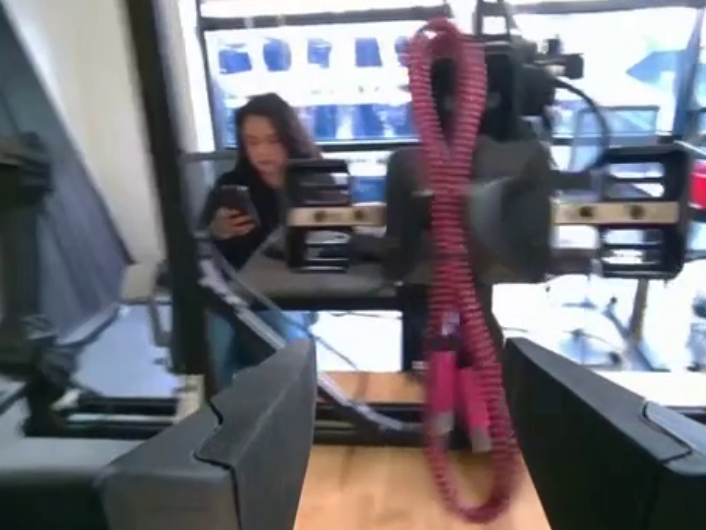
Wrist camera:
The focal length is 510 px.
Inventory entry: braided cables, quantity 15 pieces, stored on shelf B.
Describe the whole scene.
A looped cable hangs between the two fingers of a gripper, in front of dark robotic equipment and a metal frame. Behind it, someone with long dark hair is looking at a phone. Large windows let bright light into the room.
Tell me the distance between the camera and pixel (x=134, y=437). Use a full sentence.
The camera sees pixel (x=134, y=437) at a depth of 71.9 centimeters.
Tell me the distance between the camera and the person at (x=247, y=181). Use a full sentence.
The person at (x=247, y=181) lies at roughly 162.6 centimeters from the camera.
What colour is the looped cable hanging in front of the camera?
Pinkish red
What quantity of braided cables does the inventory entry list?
15 pieces
Now find how far pixel (x=81, y=326) is from pixel (x=530, y=209). Use a full sentence.
Between pixel (x=530, y=209) and pixel (x=81, y=326), the distance is 316.9 centimeters.
Could you tell me how far apart pixel (x=561, y=473) and the person at (x=247, y=181) really are? Use a full sentence.
distance from pixel (x=561, y=473) to the person at (x=247, y=181) is roughly 161.8 centimeters
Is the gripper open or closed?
The gripper is open, with a gap between its two dark fingers.
